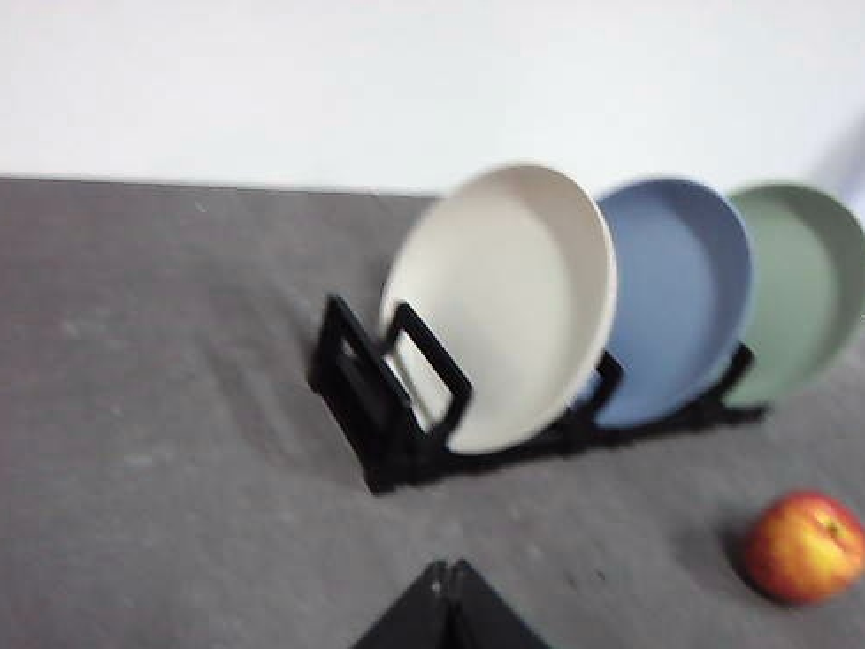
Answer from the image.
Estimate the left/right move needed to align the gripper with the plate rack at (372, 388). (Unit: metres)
left by 0.052

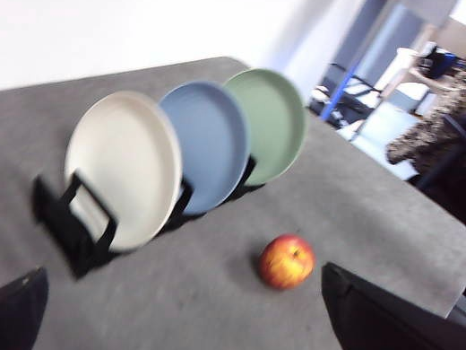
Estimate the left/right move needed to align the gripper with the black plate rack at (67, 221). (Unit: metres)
left by 0.149

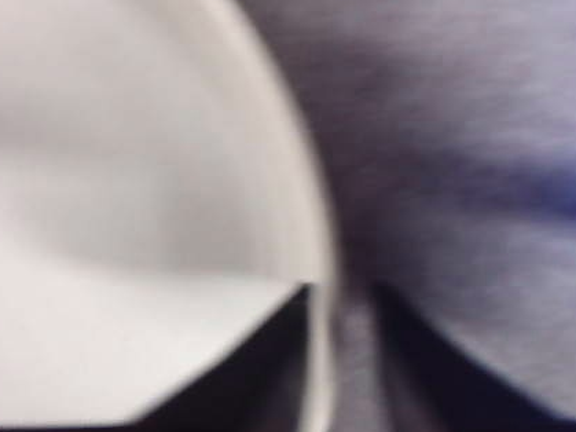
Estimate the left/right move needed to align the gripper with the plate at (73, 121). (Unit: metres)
left by 0.065

